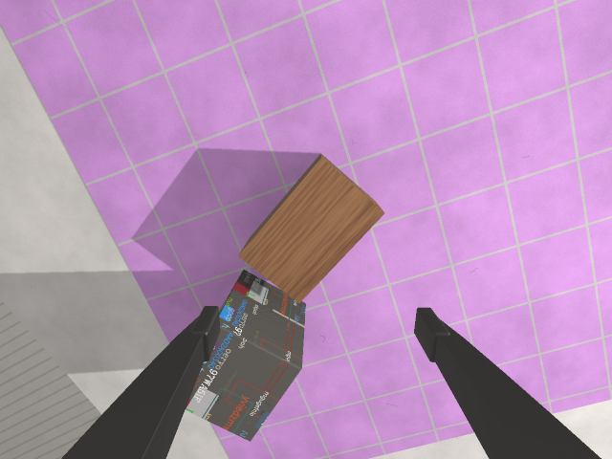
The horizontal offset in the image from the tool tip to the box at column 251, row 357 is 4 centimetres to the left.
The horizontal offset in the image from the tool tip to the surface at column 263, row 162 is 3 centimetres to the left.
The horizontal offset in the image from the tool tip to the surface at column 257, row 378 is 3 centimetres to the left.
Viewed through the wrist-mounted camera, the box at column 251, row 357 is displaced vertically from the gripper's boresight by 7 centimetres down.
